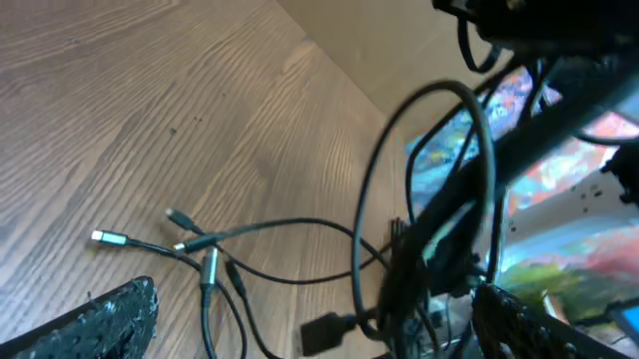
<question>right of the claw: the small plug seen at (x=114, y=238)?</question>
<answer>No.</answer>
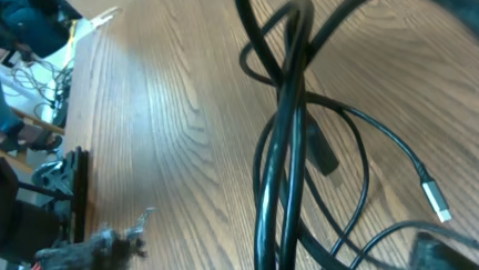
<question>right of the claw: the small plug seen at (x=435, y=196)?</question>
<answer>Yes.</answer>
